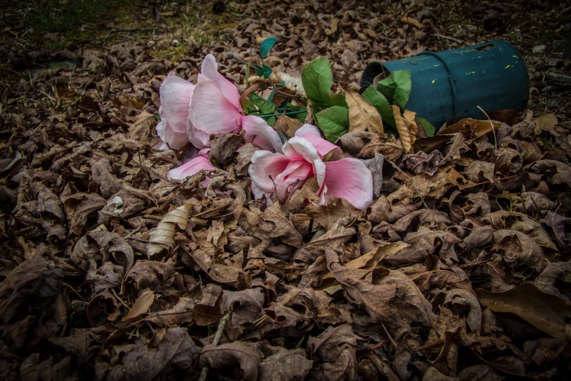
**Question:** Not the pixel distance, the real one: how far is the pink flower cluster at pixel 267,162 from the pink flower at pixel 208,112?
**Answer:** 8.9 cm

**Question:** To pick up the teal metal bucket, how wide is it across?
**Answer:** 8.1 cm

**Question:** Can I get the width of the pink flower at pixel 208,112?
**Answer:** 12.9 cm

